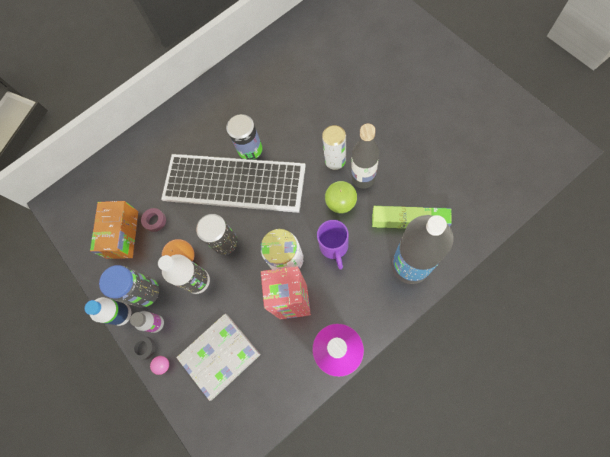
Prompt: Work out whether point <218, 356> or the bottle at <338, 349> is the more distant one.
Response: Point <218, 356>.

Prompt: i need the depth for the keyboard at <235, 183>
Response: 110.3 cm.

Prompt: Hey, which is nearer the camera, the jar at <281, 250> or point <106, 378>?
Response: The jar at <281, 250>.

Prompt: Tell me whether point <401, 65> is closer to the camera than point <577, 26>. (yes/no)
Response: Yes.

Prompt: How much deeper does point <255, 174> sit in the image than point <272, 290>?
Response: 28.9 cm.

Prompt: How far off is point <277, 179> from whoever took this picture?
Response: 109.6 cm.

